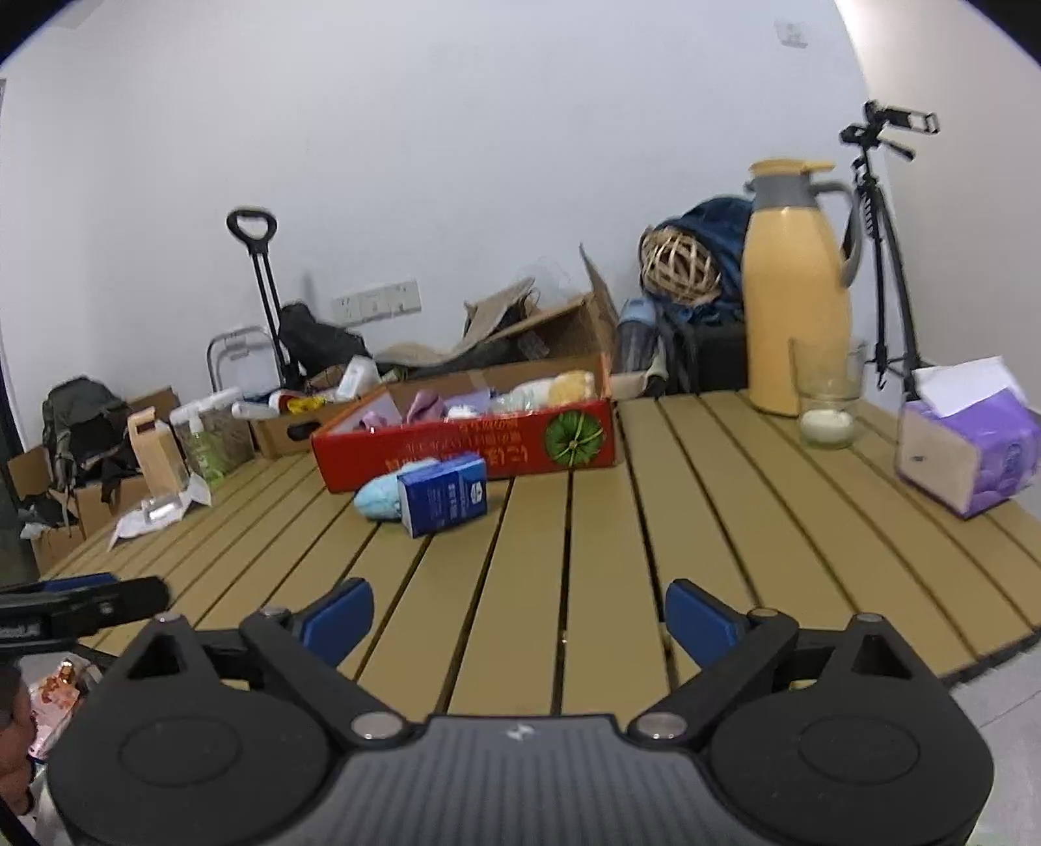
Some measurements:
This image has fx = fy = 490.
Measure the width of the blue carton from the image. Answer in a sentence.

Edge to edge, the blue carton spans 7.5cm.

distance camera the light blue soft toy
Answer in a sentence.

From the viewpoint of this photo, the light blue soft toy is 42.4cm away.

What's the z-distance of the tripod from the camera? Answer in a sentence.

The camera is separated from the tripod by 64.5cm.

